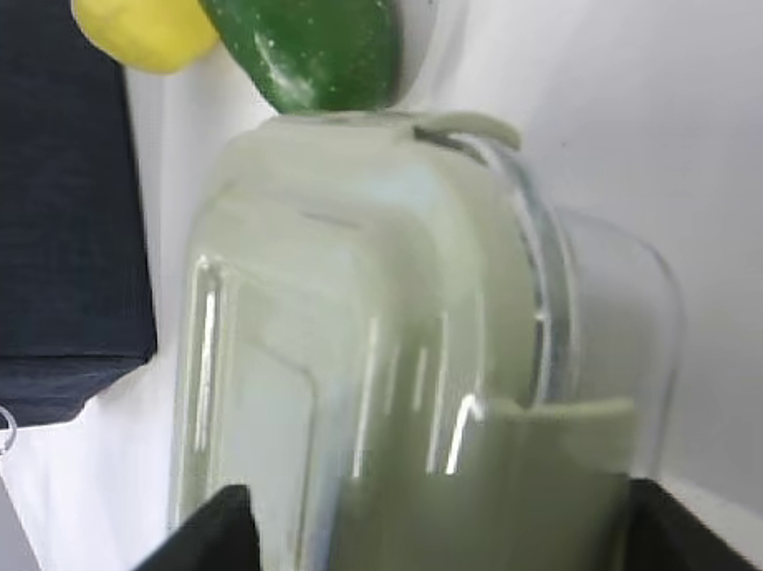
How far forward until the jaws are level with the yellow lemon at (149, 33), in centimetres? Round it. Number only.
20

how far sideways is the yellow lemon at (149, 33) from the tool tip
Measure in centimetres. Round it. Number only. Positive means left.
+9

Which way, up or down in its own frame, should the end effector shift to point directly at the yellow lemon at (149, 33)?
up

